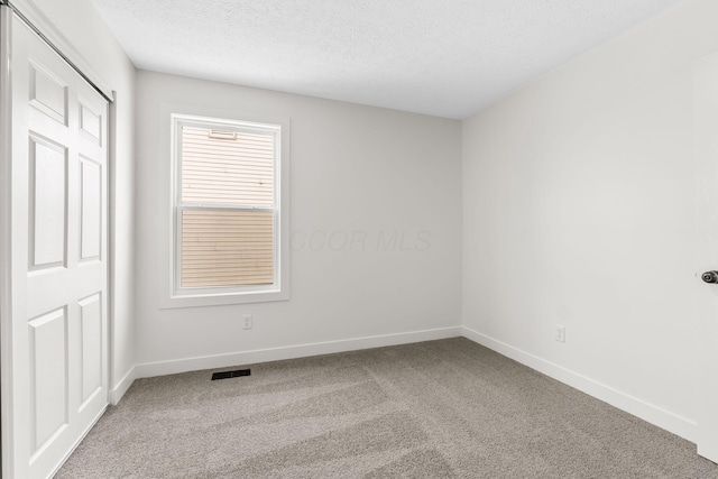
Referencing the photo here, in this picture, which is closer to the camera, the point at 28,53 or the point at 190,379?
the point at 28,53

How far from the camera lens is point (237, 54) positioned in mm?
2406

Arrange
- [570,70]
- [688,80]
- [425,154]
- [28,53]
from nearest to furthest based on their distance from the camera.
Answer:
[28,53], [688,80], [570,70], [425,154]

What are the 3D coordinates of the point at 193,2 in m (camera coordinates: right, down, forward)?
(-0.96, -1.38, 1.90)

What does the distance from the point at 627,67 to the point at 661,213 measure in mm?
985

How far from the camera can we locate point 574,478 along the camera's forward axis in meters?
1.52

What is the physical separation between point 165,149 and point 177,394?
1.90 meters

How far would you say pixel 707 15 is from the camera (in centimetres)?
175

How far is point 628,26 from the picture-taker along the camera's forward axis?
2.08m

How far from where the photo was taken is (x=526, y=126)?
2896mm

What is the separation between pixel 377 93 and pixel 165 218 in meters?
2.17

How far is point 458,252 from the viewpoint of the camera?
373cm

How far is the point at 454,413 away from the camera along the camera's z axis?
2096 mm

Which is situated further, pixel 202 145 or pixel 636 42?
pixel 202 145

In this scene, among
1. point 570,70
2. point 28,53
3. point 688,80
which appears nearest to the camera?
point 28,53

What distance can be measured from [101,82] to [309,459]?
249 centimetres

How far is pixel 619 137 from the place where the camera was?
2184mm

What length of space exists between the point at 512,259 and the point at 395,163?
4.92 ft

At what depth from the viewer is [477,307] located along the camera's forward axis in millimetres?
3523

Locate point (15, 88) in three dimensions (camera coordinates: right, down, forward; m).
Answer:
(-1.36, -0.60, 1.29)

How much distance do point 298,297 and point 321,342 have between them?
50 cm

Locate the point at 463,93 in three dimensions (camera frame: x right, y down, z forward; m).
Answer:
(0.98, -1.36, 3.05)

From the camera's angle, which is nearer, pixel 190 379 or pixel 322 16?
pixel 322 16
